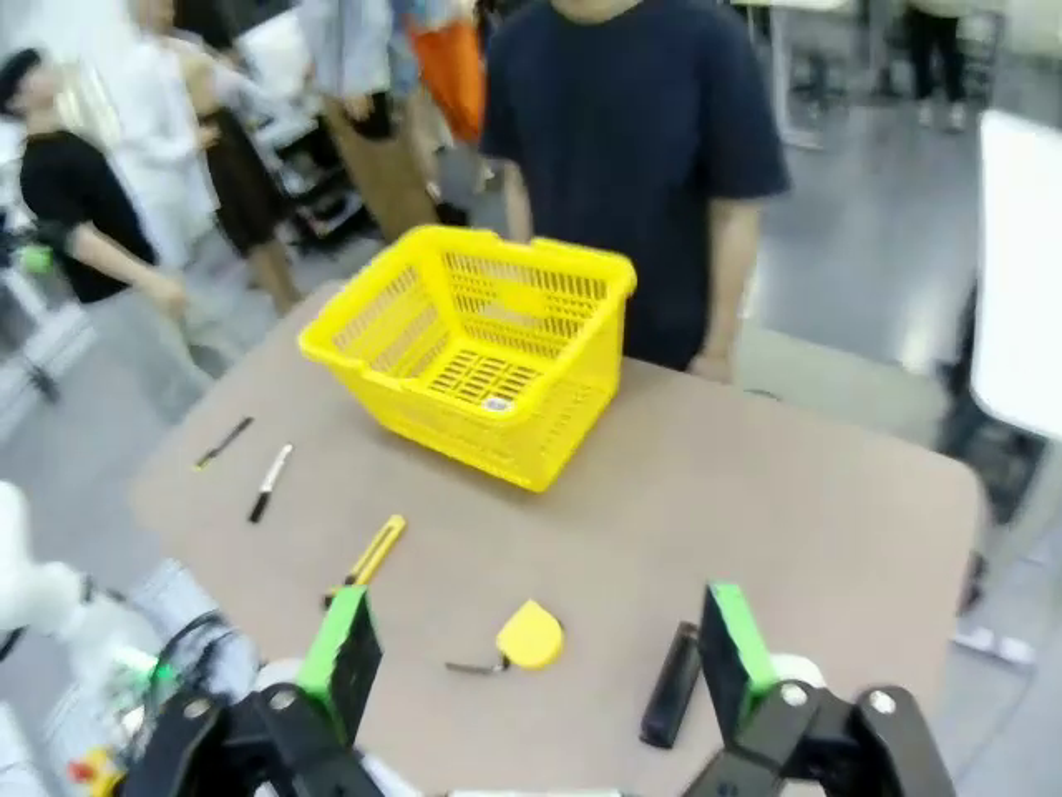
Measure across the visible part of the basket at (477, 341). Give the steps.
Real size ~ 36.9 cm
Edge pixels: (354, 278), (615, 390)
Apparent size = sqrt((615 - 354)**2 + (390 - 278)**2) = 284 px
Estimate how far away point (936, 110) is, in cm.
287.3
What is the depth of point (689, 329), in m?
0.877
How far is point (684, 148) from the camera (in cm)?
67.7
